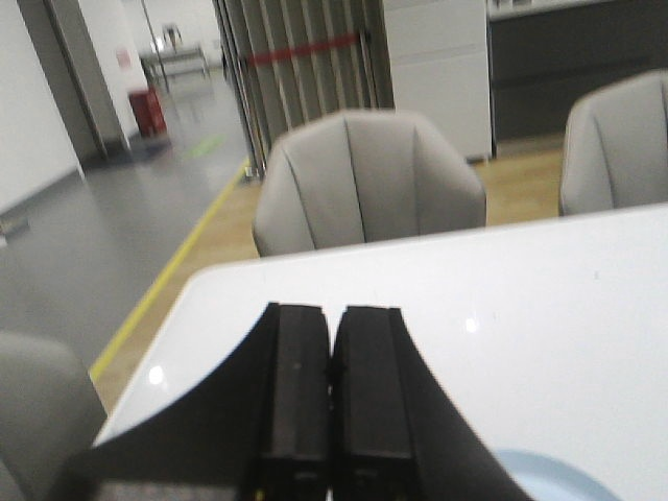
How much distance separates the camera from the surface at (284, 229) (metres)? Return JSON. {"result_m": 1.083}
distance camera the surface at (556, 318)
In metres, please. Return JSON. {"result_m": 0.634}
Tell me how far into the scene the surface at (4, 429) sits, measured from the camera. In metres, please. Return JSON. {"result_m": 0.647}
